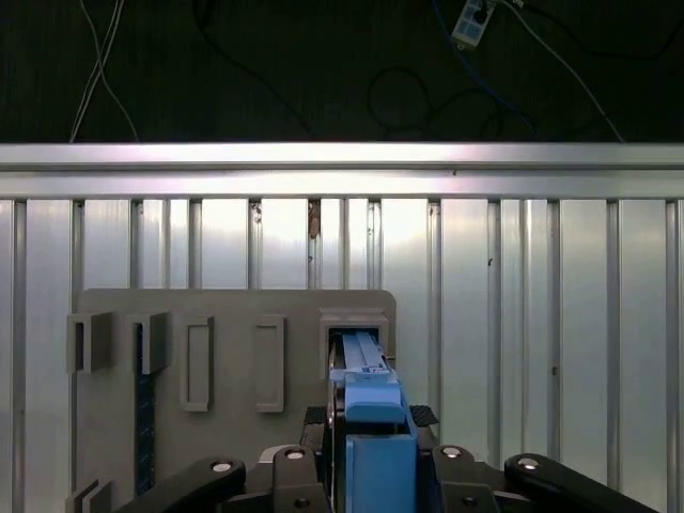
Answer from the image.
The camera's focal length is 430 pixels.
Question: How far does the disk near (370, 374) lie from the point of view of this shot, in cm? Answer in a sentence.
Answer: The disk near (370, 374) has a depth from the camera of 14.0 cm.

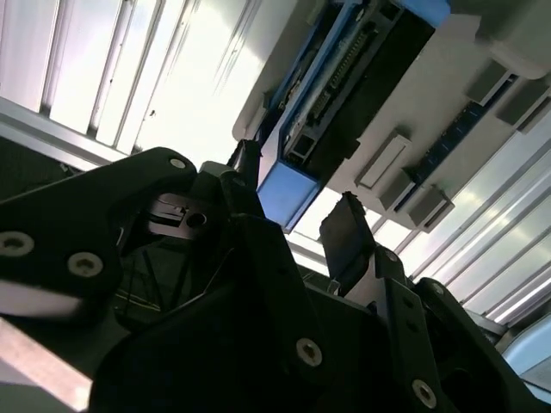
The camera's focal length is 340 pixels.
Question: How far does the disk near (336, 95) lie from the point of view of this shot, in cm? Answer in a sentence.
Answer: The disk near (336, 95) has a depth from the camera of 12.6 cm.

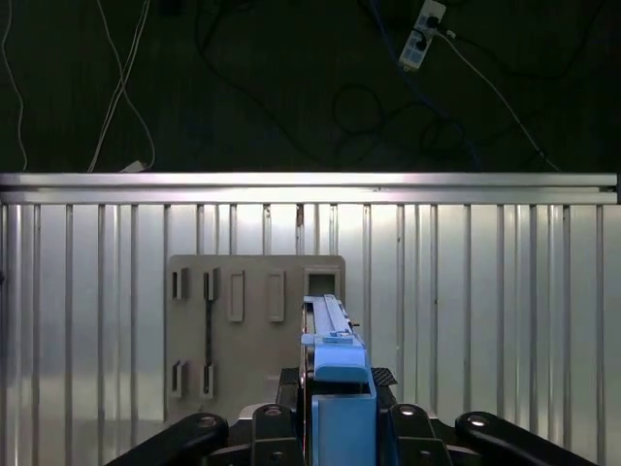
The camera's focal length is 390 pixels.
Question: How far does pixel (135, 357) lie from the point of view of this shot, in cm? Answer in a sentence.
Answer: Pixel (135, 357) has a depth from the camera of 45.7 cm.

